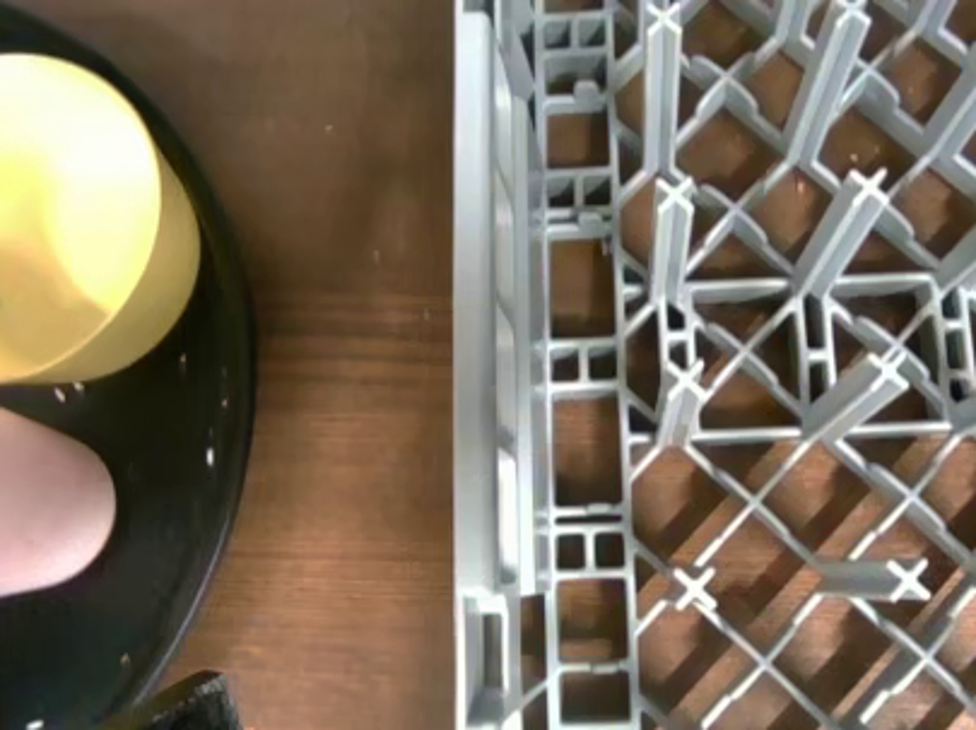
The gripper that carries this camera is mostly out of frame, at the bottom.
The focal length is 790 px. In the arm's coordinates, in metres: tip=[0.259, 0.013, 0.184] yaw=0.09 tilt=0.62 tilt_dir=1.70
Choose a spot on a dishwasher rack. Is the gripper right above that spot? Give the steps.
Dishwasher rack: pixel (492, 362)
Going straight down, the gripper lands at: (624, 632)
Gap right in the image ≈ -0.034 m
Gap up in the image ≈ 0.073 m
Image right, in the arm's axes = (cos(yaw), sin(yaw)) = (cos(0.09), sin(0.09)) = (0.996, 0.090)
Image up, in the arm's axes = (-sin(yaw), cos(yaw)) = (-0.090, 0.996)
Move = gap right × image right + gap up × image up = -0.034 × (0.996, 0.090) + 0.073 × (-0.090, 0.996) = (-0.040, 0.070) m
Goal = tip + move = (0.259, 0.013) + (-0.040, 0.070) = (0.219, 0.083) m
Length of the move = √((-0.040)² + 0.070²) = 0.081 m
Lined up (within 0.02 m)? 0.081 ≥ 0.02, so no
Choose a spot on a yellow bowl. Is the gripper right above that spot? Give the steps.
Yellow bowl: pixel (8, 218)
Going straight down, the gripper lands at: (624, 632)
Gap right in the image ≈ -0.252 m
Gap up in the image ≈ 0.162 m
Image right, in the arm's axes = (cos(yaw), sin(yaw)) = (cos(0.09), sin(0.09)) = (0.996, 0.090)
Image up, in the arm's axes = (-sin(yaw), cos(yaw)) = (-0.090, 0.996)
Move = gap right × image right + gap up × image up = -0.252 × (0.996, 0.090) + 0.162 × (-0.090, 0.996) = (-0.266, 0.139) m
Goal = tip + move = (0.259, 0.013) + (-0.266, 0.139) = (-0.007, 0.152) m
Length of the move = √((-0.266)² + 0.139²) = 0.300 m
Lined up (within 0.02 m)? 0.300 ≥ 0.02, so no
